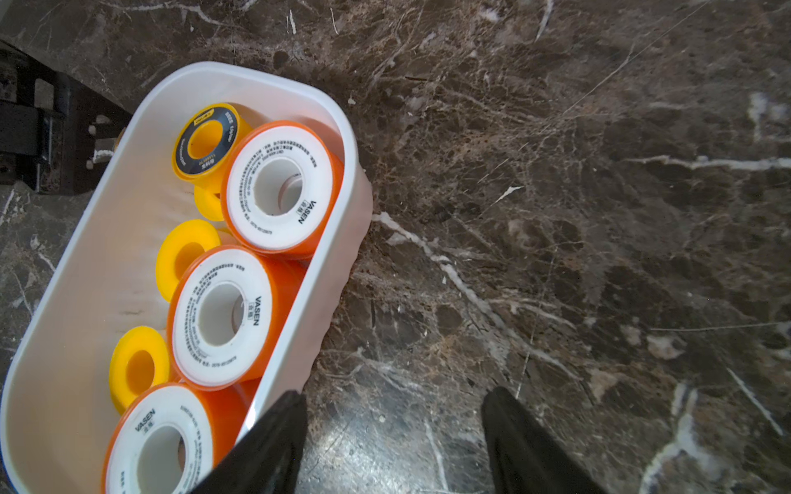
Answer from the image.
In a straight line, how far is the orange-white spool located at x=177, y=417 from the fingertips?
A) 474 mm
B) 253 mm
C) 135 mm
C
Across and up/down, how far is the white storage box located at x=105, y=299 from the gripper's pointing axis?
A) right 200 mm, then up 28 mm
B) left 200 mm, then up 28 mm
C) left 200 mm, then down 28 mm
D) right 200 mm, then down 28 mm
C
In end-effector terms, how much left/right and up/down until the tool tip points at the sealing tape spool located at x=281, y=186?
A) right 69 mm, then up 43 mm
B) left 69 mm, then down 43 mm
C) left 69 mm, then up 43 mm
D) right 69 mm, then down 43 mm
C
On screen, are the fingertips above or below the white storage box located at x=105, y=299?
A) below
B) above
A
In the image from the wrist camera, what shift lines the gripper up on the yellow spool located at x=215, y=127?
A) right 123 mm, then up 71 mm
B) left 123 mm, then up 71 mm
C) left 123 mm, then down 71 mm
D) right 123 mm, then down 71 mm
B
